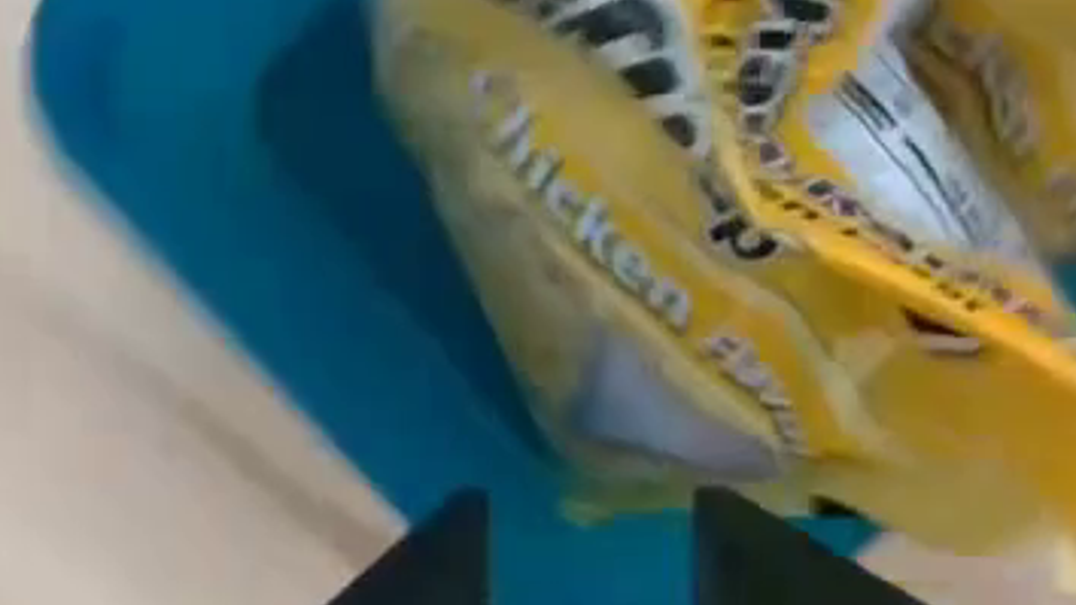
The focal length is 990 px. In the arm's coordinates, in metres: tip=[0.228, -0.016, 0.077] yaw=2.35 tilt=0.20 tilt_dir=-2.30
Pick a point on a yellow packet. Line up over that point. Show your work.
Yellow packet: pixel (764, 199)
Where the gripper would land: (585, 444)
Gap right in the image: about 0.017 m
Gap up in the image: about 0.035 m
Image right, in the arm's axes = (cos(yaw), sin(yaw)) = (cos(2.35), sin(2.35)) = (-0.703, 0.711)
Image up, in the arm's axes = (-sin(yaw), cos(yaw)) = (-0.711, -0.703)
Move = gap right * image right + gap up * image up = 0.017 * (-0.703, 0.711) + 0.035 * (-0.711, -0.703) = (-0.037, -0.013) m
New position = tip + move = (0.228, -0.016) + (-0.037, -0.013) = (0.191, -0.029) m
Distance to move = sqrt((-0.037)^2 + (-0.013)^2) = 0.039 m
Lined up to begin with (within 0.02 m)? 0.039 >= 0.02, so no
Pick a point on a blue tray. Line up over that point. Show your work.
Blue tray: pixel (202, 92)
Where the gripper would land: (585, 444)
Gap right in the image: about -0.072 m
Gap up in the image: about 0.055 m
Image right, in the arm's axes = (cos(yaw), sin(yaw)) = (cos(2.35), sin(2.35)) = (-0.703, 0.711)
Image up, in the arm's axes = (-sin(yaw), cos(yaw)) = (-0.711, -0.703)
Move = gap right * image right + gap up * image up = -0.072 * (-0.703, 0.711) + 0.055 * (-0.711, -0.703) = (0.012, -0.090) m
New position = tip + move = (0.228, -0.016) + (0.012, -0.090) = (0.240, -0.106) m
Distance to move = sqrt(0.012^2 + (-0.090)^2) = 0.091 m
Lined up to begin with (within 0.02 m)? 0.091 >= 0.02, so no
